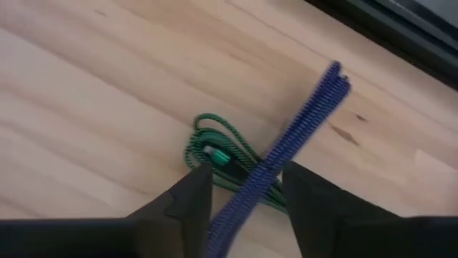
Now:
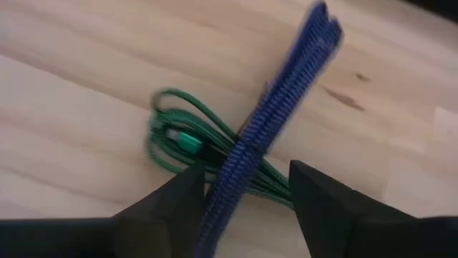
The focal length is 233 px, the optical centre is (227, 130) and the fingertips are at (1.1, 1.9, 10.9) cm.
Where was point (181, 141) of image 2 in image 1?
[214, 155]
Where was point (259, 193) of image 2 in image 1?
[268, 203]
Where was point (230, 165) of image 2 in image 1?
[252, 180]
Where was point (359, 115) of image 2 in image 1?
[354, 148]
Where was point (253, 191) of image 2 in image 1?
[265, 201]
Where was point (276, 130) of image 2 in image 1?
[291, 157]
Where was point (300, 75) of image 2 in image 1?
[314, 118]
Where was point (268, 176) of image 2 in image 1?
[278, 190]
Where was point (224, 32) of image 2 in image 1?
[256, 69]
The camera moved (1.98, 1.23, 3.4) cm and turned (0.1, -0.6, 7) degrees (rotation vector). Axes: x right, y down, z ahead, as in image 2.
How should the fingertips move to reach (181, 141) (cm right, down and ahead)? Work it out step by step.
In image 1: (214, 155)
Lens distortion: small
Without the rotation = (214, 155) rotated by (-0.1, 0.6, -7) degrees = (220, 157)
Parallax in x = 220 − 181 = 39 px
Pixels from centre = 220 − 227 = -7 px
Depth = (focal length × move right − pixels from centre × move ahead) / parallax = (233 × 1.98 − (-7) × 3.4) / 39 = (461.34 − (-23.8)) / 39 = 485.14 / 39 = 12.4 cm
Right of the camera = (x − centre x) × depth / focal length = (181 − 227) × 12.4 / 233 = -2.4 cm
Down from the camera = (y − centre y) × depth / focal length = (141 − 130) × 12.4 / 233 = 0.6 cm
Offset = (right, down, depth) − fingertips = (-2.4, 0.6, 12.4) − (1.1, 1.9, 10.9) = (-3.5, -1.3, 1.5) cm
Would closing now pinch that exact spot? no
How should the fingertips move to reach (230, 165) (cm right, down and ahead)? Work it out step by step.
In image 1: (252, 180)
Lens distortion: small
Without the rotation = (252, 180) rotated by (-0.1, 0.6, -7) degrees = (260, 177)
Parallax in x = 260 − 230 = 30 px
Pixels from centre = 260 − 227 = 33 px
Depth = (focal length × move right − pixels from centre × move ahead) / parallax = (233 × 1.98 − 33 × 3.4) / 30 = (461.34 − 112.2) / 30 = 349.14 / 30 = 11.6 cm
Right of the camera = (x − centre x) × depth / focal length = (230 − 227) × 11.6 / 233 = 0.1 cm
Down from the camera = (y − centre y) × depth / focal length = (165 − 130) × 11.6 / 233 = 1.7 cm
Offset = (right, down, depth) − fingertips = (0.1, 1.7, 11.6) − (1.1, 1.9, 10.9) = (-1.0, -0.2, 0.7) cm
Would closing now pinch that exact spot? maybe
